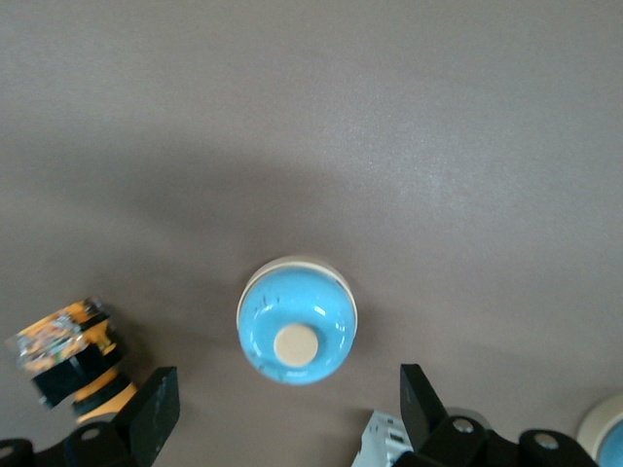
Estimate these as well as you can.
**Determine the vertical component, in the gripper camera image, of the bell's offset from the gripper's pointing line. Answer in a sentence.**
You need 19 millimeters up.

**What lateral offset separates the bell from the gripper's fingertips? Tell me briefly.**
For the bell: 3 millimeters to the right.

